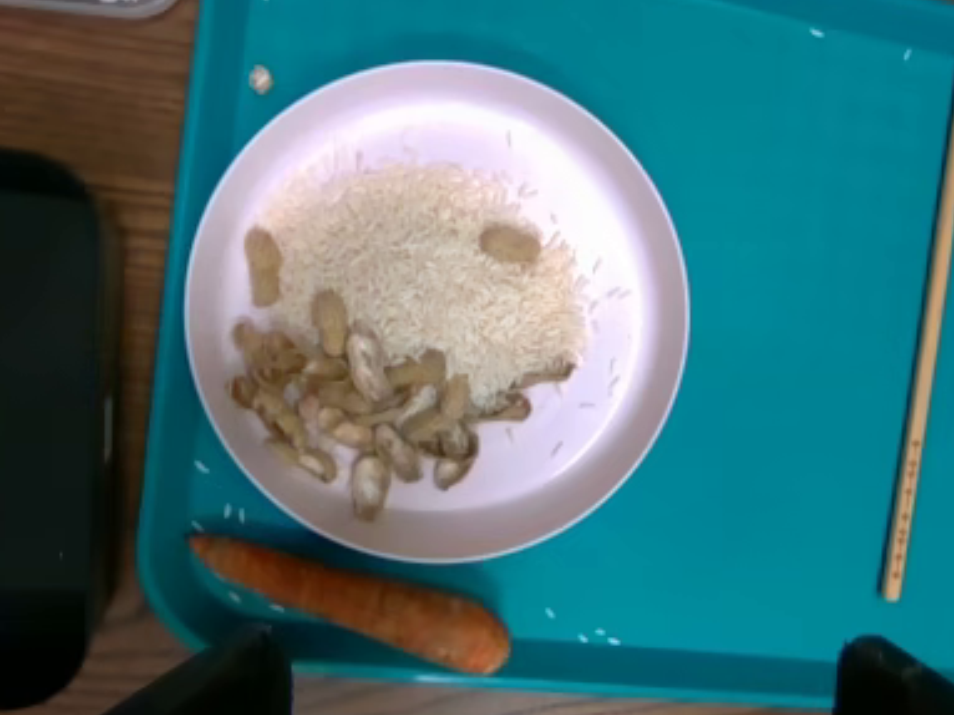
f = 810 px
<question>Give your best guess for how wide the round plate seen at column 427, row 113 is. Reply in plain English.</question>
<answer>In reality, the round plate seen at column 427, row 113 is 18.6 centimeters wide.</answer>
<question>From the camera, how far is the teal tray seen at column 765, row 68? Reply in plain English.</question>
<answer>The distance between the lens and the teal tray seen at column 765, row 68 is 33.5 centimeters.</answer>
